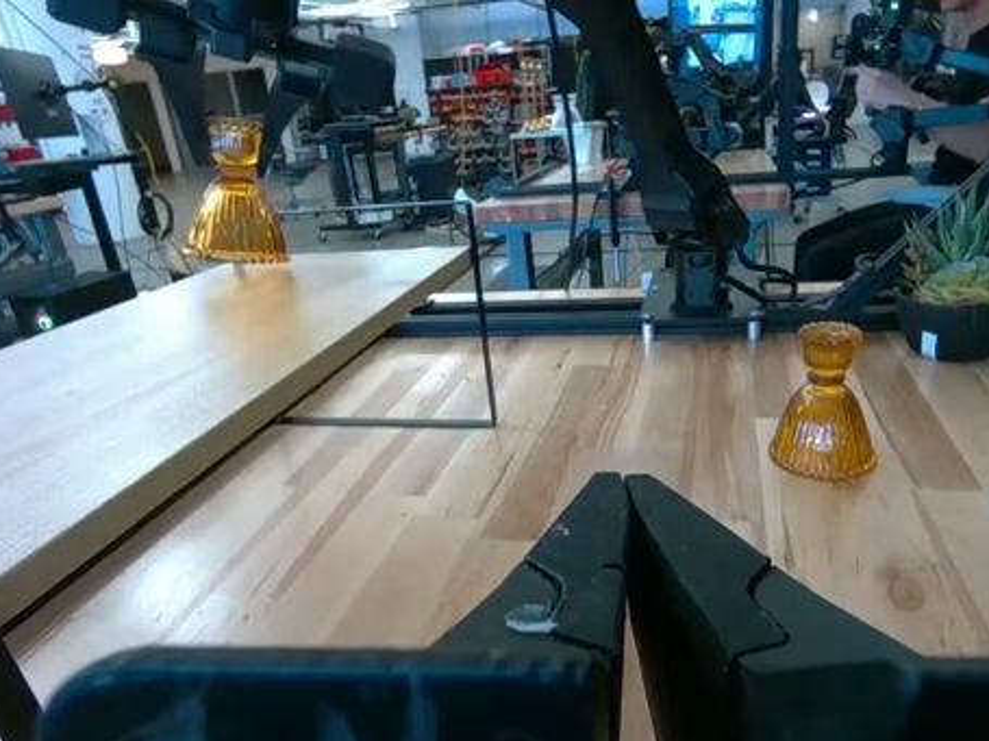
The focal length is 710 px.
Input: I need to center on the amber candle stick holder seen at (820, 448). Shift left or right?
A: left
B: right
Output: B: right
Input: How far from the camera would you say the amber candle stick holder seen at (820, 448) is?
A: 1198 mm
B: 742 mm
C: 460 mm
Output: C: 460 mm
